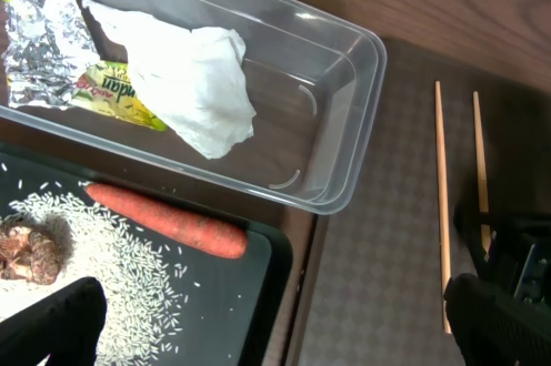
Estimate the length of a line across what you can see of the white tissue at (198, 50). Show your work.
Physical size ~ 9.3 cm
Endpoints: (135, 88), (233, 30)
Size in the image = sqrt((233 - 135)**2 + (88 - 30)**2) = 114 px
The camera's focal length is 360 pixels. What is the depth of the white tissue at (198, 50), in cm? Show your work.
Depth = focal length * physical size / size in the image = 360 * 9.3 / 114 = 29.4 cm
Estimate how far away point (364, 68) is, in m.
0.264
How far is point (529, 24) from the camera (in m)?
0.394
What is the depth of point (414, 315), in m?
0.331
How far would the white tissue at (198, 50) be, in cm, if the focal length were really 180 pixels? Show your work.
Depth = focal length * physical size / size in the image = 180 * 9.3 / 114 = 14.7 cm
